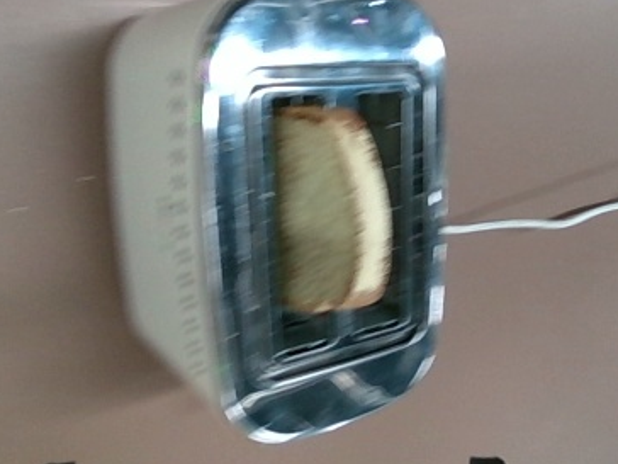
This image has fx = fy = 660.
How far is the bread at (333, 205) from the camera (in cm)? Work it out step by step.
Real size ≈ 10.0 cm
Edges: (330, 110), (337, 310)
Apparent size = √((337 - 330)² + (310 - 110)²) = 200 px
Depth = focal length · real size / apparent size = 660 · 10.0 / 200 = 33.0 cm
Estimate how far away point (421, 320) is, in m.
0.41
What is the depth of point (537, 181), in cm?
70.7
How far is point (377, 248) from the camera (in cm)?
31.8
